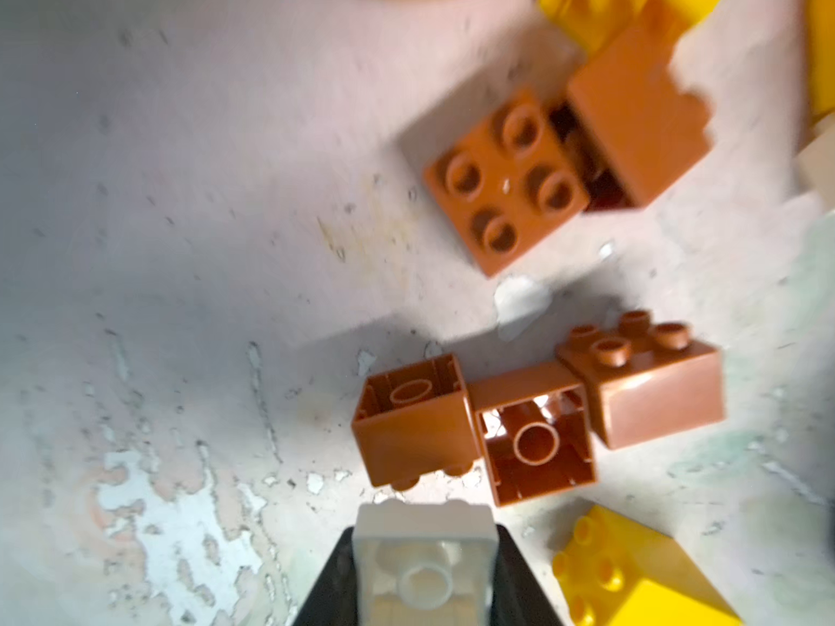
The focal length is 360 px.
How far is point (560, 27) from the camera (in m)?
0.099
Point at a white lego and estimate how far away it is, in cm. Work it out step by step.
Position in the image: (423, 548)
Edges: (355, 563), (494, 563)
Size in the image = 494 - 355 = 139 px
True size ≈ 3.1 cm
Depth = focal length × true size / size in the image = 360 × 3.1 / 139 = 8.0 cm
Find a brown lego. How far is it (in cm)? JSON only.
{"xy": [531, 419], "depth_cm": 10.6}
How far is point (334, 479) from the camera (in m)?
0.132
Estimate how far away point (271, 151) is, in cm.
10.5
